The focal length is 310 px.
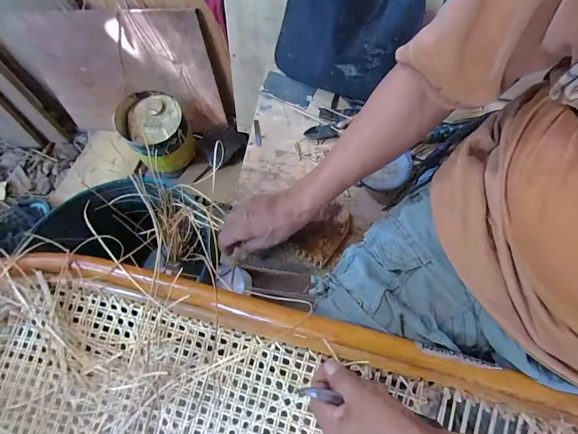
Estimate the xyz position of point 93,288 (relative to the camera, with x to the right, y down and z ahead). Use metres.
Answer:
(-0.240, 0.087, 0.403)

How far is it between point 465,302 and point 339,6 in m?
0.43

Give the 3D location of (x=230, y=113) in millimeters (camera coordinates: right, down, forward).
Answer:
(-171, -308, 924)

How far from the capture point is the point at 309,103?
1.837ft

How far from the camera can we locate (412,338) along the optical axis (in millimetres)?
355

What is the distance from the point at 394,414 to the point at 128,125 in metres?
0.85

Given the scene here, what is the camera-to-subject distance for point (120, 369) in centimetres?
37.5

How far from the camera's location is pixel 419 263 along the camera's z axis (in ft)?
1.14

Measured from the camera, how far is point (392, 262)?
359 mm

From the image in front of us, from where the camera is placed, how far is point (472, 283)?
33.0 centimetres

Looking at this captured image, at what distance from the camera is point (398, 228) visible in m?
0.38

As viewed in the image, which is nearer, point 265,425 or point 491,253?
point 491,253

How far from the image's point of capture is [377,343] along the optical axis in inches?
13.81

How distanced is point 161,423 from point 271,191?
0.33 metres

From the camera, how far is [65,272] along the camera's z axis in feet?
1.32

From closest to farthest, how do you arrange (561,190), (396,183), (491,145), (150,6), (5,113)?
(561,190), (491,145), (396,183), (150,6), (5,113)

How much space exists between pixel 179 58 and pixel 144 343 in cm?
72.1

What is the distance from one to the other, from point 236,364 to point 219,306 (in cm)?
6.7

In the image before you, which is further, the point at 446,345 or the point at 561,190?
the point at 446,345

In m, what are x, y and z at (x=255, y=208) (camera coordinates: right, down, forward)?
(-0.042, -0.011, 0.404)

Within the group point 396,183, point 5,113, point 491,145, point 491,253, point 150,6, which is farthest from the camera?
point 5,113

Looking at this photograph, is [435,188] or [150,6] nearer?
[435,188]

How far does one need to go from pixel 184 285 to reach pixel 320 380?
18.9cm
